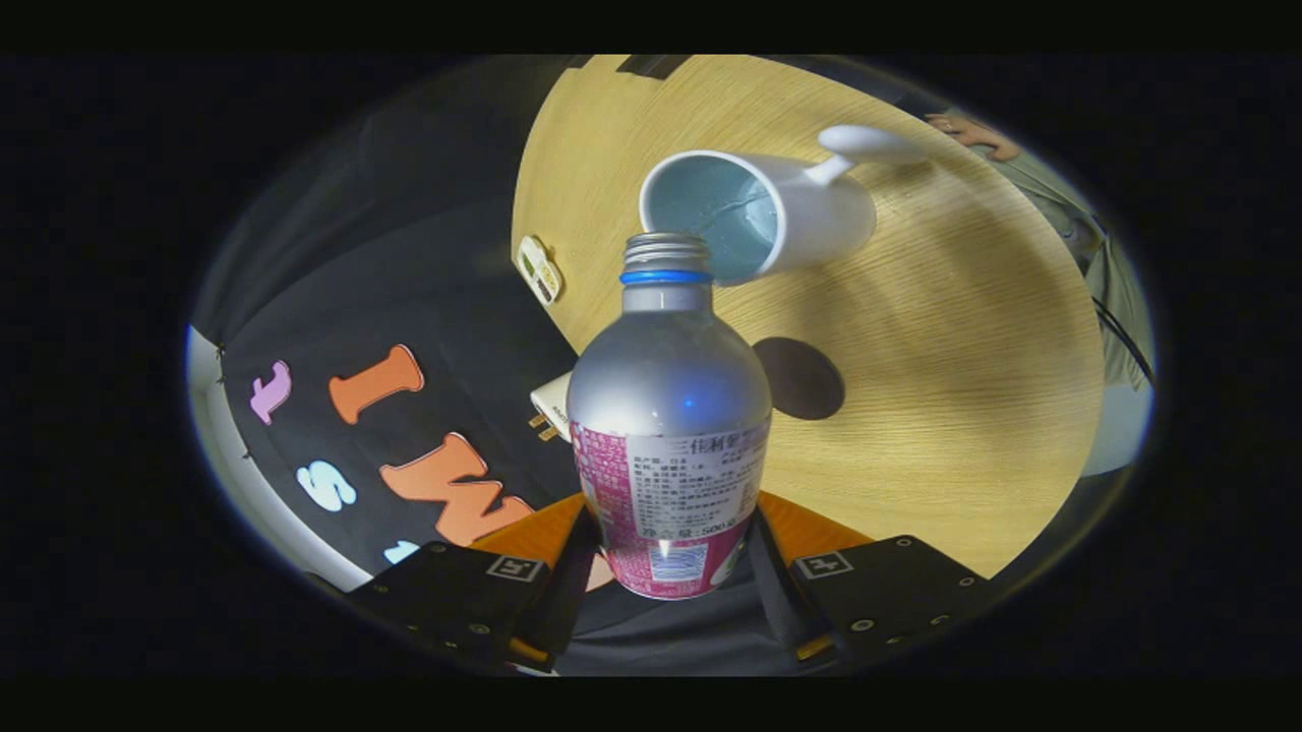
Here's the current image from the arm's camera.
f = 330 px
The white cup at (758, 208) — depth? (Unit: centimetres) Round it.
15 centimetres

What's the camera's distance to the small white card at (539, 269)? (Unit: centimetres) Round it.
46 centimetres

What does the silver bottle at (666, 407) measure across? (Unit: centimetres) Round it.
6 centimetres

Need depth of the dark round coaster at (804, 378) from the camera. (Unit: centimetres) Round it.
24 centimetres

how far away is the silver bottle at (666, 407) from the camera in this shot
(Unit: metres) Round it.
0.08 metres

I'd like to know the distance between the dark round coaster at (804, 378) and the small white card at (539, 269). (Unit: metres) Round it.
0.42 metres

